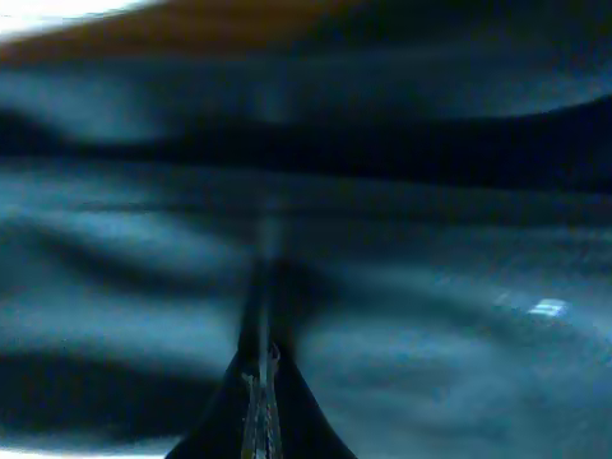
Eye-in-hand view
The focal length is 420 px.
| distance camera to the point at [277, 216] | 0.10 meters |
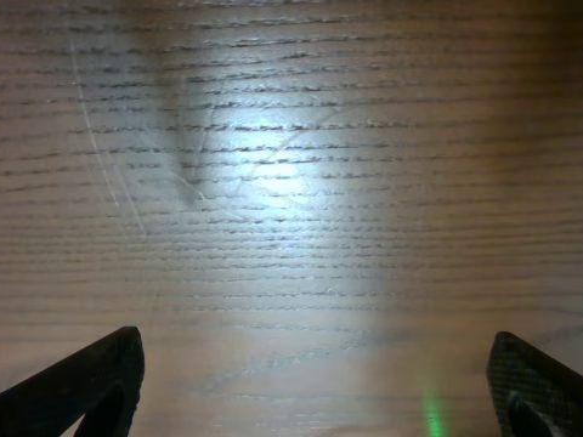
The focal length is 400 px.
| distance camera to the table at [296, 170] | 0.11 meters |
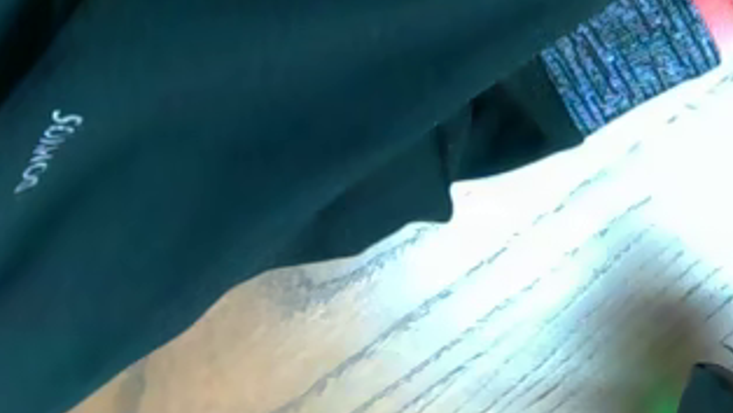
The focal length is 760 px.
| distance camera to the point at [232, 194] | 0.20 meters |
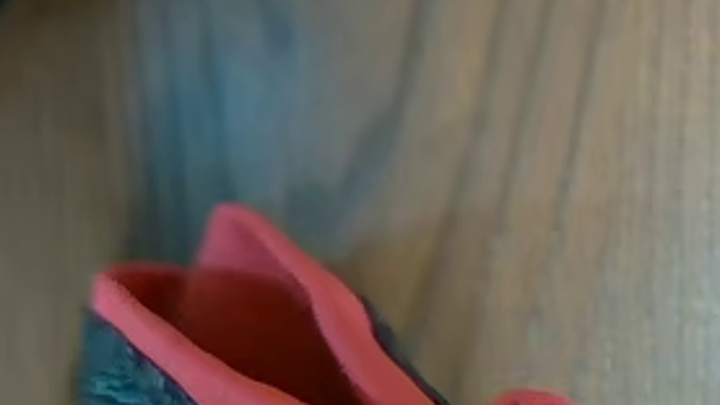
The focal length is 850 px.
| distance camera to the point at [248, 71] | 0.26 meters |
